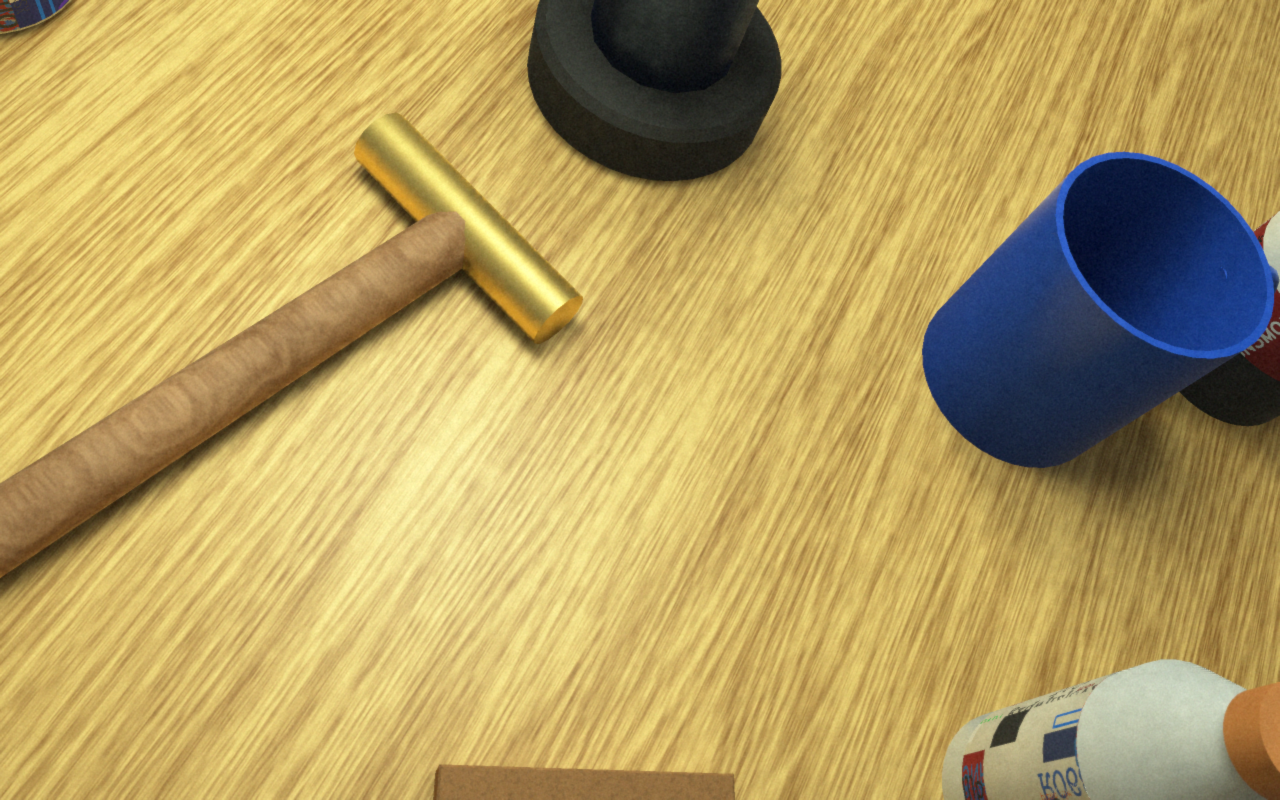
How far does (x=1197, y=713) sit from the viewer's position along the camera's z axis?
29.1 centimetres

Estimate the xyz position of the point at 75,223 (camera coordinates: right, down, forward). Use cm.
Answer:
(-21.8, -6.8, 40.5)

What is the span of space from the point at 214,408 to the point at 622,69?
0.222 meters

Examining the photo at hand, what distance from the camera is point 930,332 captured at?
0.471 metres

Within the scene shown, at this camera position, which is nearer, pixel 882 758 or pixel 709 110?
pixel 882 758

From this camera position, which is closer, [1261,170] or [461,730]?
[461,730]

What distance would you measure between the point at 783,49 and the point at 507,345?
23.0 cm

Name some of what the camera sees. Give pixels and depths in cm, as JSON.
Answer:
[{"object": "mug", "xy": [1062, 345], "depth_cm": 39.0}]

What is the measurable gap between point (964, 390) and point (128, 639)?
33.2 cm

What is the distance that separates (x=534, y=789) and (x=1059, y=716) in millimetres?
168

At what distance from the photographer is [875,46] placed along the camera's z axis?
55.3 cm

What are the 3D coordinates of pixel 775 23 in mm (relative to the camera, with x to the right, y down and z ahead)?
(70, -195, 543)

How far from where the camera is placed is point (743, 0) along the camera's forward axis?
0.419m

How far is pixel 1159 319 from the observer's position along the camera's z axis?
0.449 m

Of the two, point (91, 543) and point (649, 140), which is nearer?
point (91, 543)

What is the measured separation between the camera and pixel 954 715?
0.402 metres

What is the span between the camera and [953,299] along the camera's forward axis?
46.0 centimetres

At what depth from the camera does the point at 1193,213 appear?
0.418m
